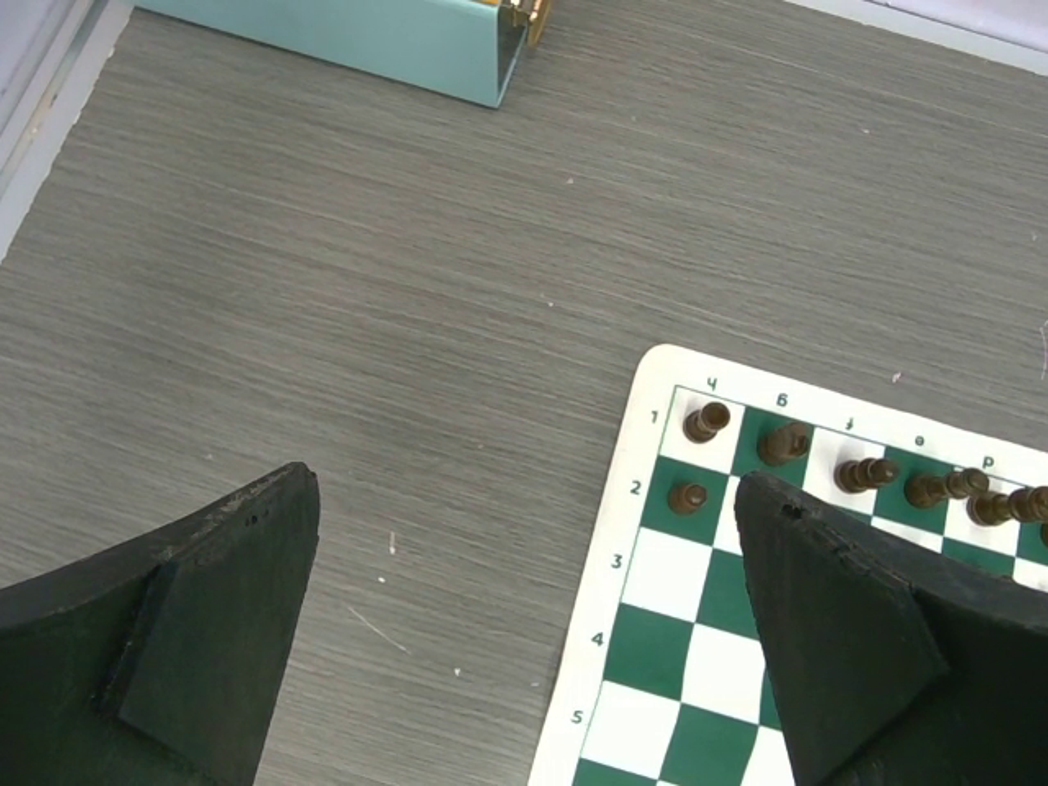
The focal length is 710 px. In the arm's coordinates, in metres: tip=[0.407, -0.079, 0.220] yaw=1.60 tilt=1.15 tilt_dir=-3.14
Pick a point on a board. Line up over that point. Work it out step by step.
Board: at (660, 711)
Going straight down, the gripper lands at: (504, 548)
Gap right in the picture ≈ 0.074 m
Gap up in the picture ≈ -0.074 m
Picture right, in the arm's axes = (cos(yaw), sin(yaw)) = (cos(1.60), sin(1.60)) = (-0.029, 1.000)
Picture up, in the arm's axes = (-sin(yaw), cos(yaw)) = (-1.000, -0.029)
Move = gap right * picture right + gap up * picture up = 0.074 * (-0.029, 1.000) + (-0.074) * (-1.000, -0.029) = (0.072, 0.076) m
Target = tip + move = (0.407, -0.079) + (0.072, 0.076) = (0.479, -0.003) m
Length of the move = sqrt(0.072^2 + 0.076^2) = 0.105 m
Already lined up (within 0.02 m)? 0.105 >= 0.02, so no
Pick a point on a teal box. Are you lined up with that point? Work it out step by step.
Teal box: at (442, 45)
Going straight down, the gripper lands at: (504, 548)
Gap right in the picture ≈ -0.035 m
Gap up in the picture ≈ 0.240 m
Picture right, in the arm's axes = (cos(yaw), sin(yaw)) = (cos(1.60), sin(1.60)) = (-0.029, 1.000)
Picture up, in the arm's axes = (-sin(yaw), cos(yaw)) = (-1.000, -0.029)
Move = gap right * picture right + gap up * picture up = -0.035 * (-0.029, 1.000) + 0.240 * (-1.000, -0.029) = (-0.239, -0.042) m
Target = tip + move = (0.407, -0.079) + (-0.239, -0.042) = (0.168, -0.121) m
Length of the move = sqrt((-0.239)^2 + (-0.042)^2) = 0.243 m
Lined up (within 0.02 m)? 0.243 >= 0.02, so no
